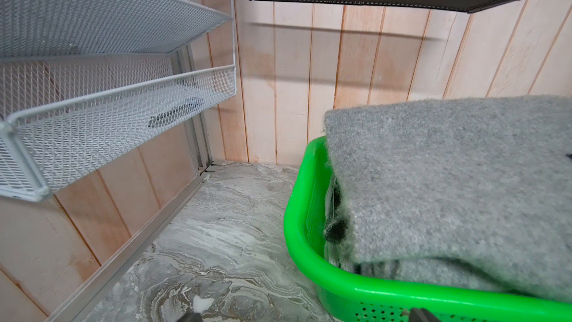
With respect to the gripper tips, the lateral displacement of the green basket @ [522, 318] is 12.0 centimetres to the right.
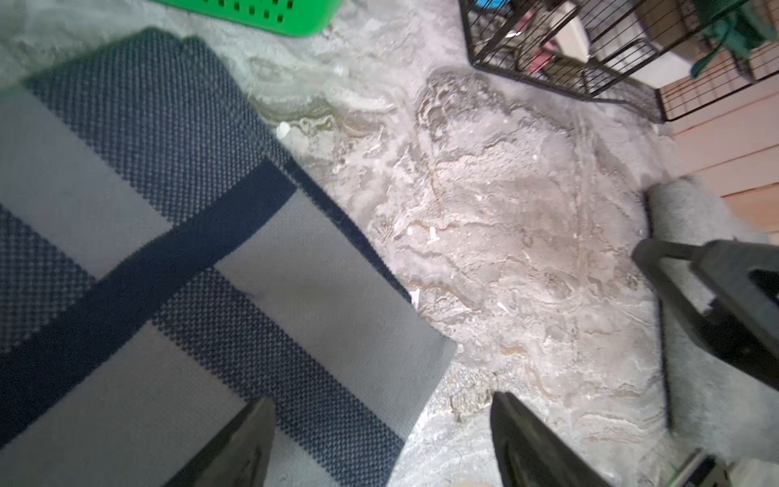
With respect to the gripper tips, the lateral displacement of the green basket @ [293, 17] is 5.1 centimetres to the left.
